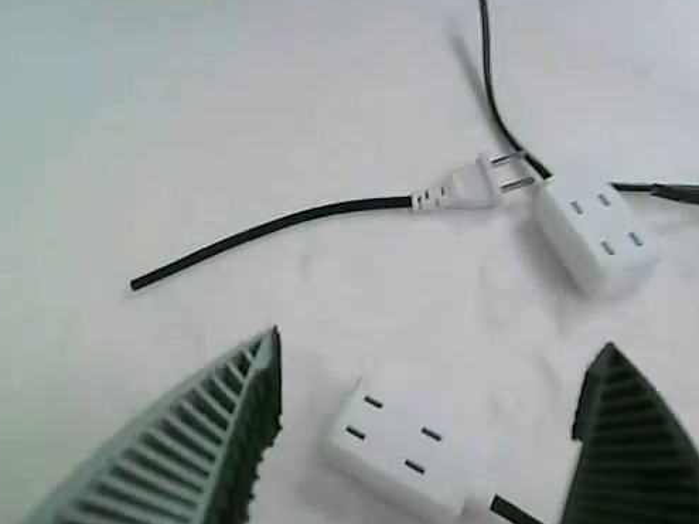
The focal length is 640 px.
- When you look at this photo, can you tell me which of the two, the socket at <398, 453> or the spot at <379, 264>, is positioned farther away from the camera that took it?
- I'd go with the spot at <379, 264>.
